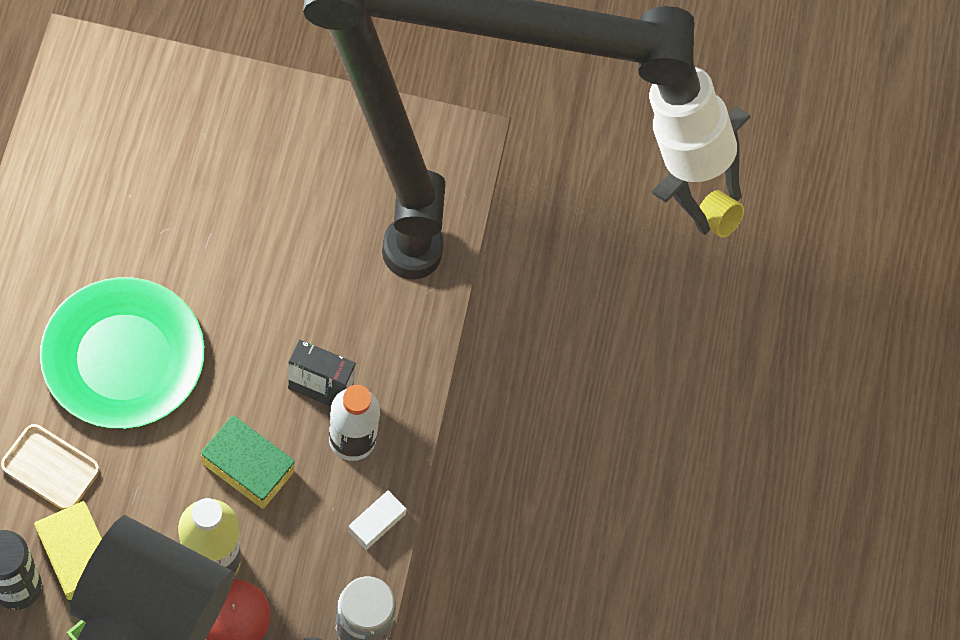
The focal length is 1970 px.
Question: In this picture, how far from the camera is pixel (328, 52)? (Unit: m)
Answer: Approximately 3.32 meters.

Question: pixel (188, 639) or the sponge @ (69, 543) nearer to camera
Answer: Pixel (188, 639), it seems.

Question: Can you tell how far the tray @ (50, 467) is from the camera? (Unit: m)
Answer: Around 2.19 meters.

Question: How far does the box @ (319, 373) lie from the point of view of this shot? (Unit: m)
Answer: Depth: 2.17 meters.

